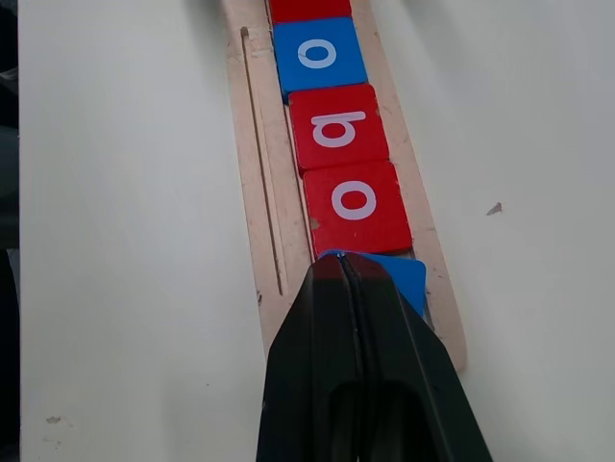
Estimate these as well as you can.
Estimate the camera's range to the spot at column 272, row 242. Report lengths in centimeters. 11 cm.
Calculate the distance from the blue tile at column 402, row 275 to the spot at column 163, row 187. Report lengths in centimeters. 8 cm.
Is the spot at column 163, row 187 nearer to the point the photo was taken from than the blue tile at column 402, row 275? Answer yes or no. No.
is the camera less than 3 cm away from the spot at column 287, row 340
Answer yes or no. No.
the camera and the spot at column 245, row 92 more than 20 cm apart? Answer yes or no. No.
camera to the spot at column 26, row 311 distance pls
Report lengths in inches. 4 in.
